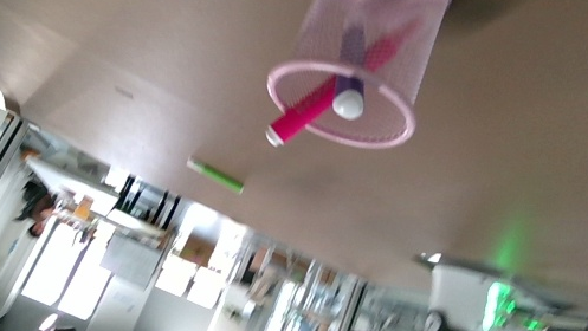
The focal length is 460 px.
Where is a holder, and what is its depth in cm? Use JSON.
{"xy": [387, 1], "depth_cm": 25.6}
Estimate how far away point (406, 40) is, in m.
0.256
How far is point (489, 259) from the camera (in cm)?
74.7
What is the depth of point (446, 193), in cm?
56.5
